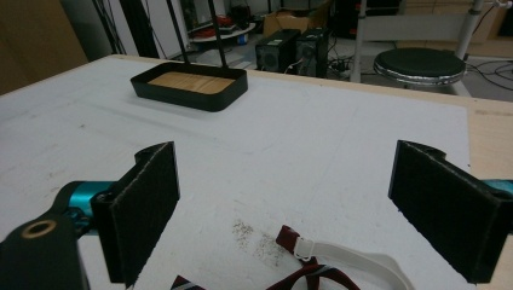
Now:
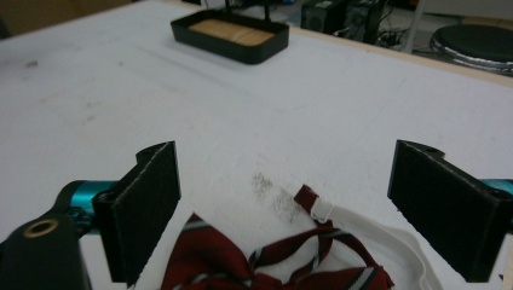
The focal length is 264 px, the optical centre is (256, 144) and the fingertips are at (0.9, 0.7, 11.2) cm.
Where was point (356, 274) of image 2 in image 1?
out of view
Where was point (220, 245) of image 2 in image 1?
out of view
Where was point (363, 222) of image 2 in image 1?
[345, 253]
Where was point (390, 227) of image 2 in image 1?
[370, 253]
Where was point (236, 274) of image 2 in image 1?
out of view
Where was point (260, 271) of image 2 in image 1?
out of view
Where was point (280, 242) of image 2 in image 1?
[269, 288]
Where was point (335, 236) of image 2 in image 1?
[321, 273]
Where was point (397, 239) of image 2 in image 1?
[379, 265]
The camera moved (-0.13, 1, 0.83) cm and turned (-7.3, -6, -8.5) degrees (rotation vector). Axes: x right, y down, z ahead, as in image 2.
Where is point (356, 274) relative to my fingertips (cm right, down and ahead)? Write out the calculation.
In image 1: out of view, so can't triangulate
Depth ≈ 15.2 cm
Right of the camera = (x − centre x) × depth / focal length = (356 − 256) × 15.2 / 264 = 5.8 cm
Down from the camera = (y − centre y) × depth / focal length = (274 − 144) × 15.2 / 264 = 7.5 cm
From the fingertips = (right, down, depth) − fingertips = (5.8, 7.5, 15.2) − (0.9, 0.7, 11.2) = (4.9, 6.8, 4.0) cm
Is that point where the fingertips would close? no
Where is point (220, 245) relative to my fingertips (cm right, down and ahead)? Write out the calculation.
In image 1: out of view, so can't triangulate
Depth ≈ 16.9 cm
Right of the camera = (x − centre x) × depth / focal length = (220 − 256) × 16.9 / 264 = -2.3 cm
Down from the camera = (y − centre y) × depth / focal length = (245 − 144) × 16.9 / 264 = 6.5 cm
From the fingertips = (right, down, depth) − fingertips = (-2.3, 6.5, 16.9) − (0.9, 0.7, 11.2) = (-3.2, 5.8, 5.7) cm
Is that point where the fingertips would close? no
